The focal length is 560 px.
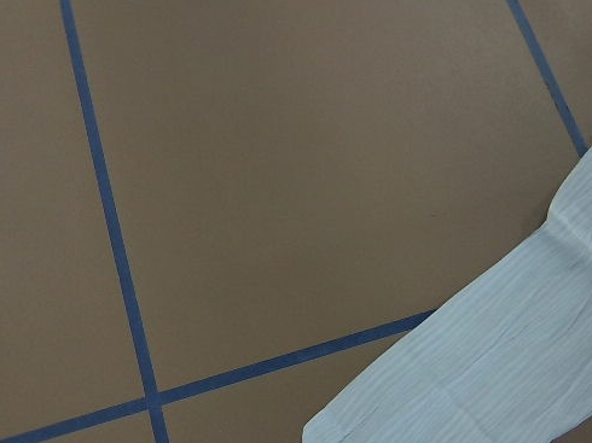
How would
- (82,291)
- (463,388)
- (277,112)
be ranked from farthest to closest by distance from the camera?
1. (277,112)
2. (82,291)
3. (463,388)

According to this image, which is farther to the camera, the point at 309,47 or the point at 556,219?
the point at 309,47

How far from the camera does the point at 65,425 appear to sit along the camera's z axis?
420 millimetres

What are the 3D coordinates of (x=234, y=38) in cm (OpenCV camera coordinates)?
(-5.6, -16.7, 52.4)

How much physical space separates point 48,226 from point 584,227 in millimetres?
444

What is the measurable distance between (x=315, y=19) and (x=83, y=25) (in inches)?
8.42

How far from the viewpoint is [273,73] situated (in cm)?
51.2

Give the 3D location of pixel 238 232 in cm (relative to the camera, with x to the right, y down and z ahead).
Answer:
(-4.8, 0.9, 46.7)

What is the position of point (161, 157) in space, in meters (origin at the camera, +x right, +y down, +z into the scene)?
(-0.116, -0.055, 0.488)

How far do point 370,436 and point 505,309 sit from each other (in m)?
0.15

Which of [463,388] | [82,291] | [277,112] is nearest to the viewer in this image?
[463,388]

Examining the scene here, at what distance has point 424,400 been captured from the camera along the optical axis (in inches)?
16.62

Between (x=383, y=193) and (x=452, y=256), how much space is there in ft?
0.25

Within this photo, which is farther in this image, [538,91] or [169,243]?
[538,91]

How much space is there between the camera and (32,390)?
42.8 centimetres

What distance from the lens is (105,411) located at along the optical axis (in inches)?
16.68

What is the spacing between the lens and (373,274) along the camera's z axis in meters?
0.46

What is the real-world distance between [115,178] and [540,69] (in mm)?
388

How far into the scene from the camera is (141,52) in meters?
0.52

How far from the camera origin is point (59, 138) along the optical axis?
0.49 meters

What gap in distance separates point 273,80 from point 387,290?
21.3cm

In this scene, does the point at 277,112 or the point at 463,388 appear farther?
the point at 277,112

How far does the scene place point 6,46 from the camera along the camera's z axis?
0.52m
